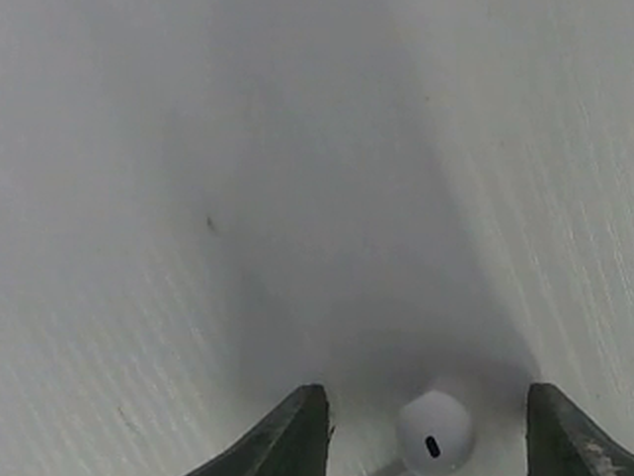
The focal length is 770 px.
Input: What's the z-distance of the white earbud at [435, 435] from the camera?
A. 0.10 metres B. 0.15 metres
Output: B.
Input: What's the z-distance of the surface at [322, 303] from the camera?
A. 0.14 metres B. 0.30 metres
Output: A.
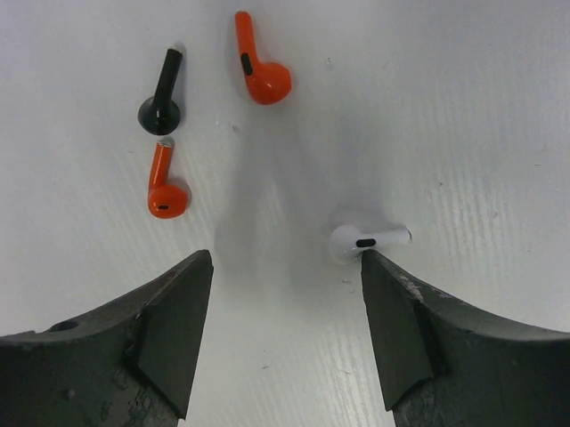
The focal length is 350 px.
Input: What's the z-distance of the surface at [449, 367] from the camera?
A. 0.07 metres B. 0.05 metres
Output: A.
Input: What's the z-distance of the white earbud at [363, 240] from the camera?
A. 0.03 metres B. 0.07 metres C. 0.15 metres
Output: C.
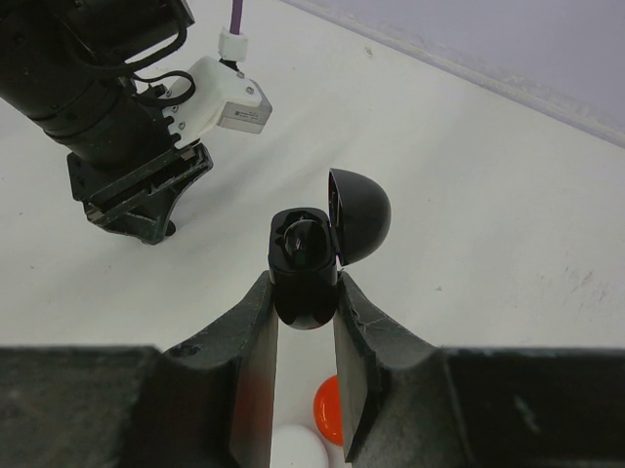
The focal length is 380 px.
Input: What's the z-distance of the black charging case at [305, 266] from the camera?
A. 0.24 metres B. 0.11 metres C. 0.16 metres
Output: B.
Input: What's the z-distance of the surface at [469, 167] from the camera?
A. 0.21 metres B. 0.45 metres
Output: B.
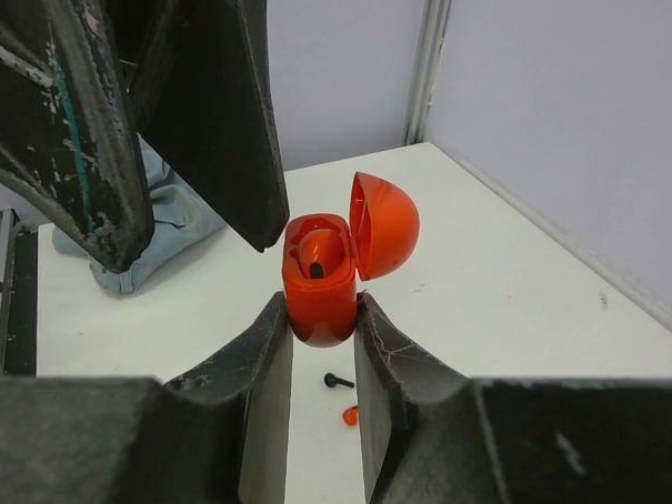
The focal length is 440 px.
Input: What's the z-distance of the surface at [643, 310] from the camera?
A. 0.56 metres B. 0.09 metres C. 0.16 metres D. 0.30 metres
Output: A.
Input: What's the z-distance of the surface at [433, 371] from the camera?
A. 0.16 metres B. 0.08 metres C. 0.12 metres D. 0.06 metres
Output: B.
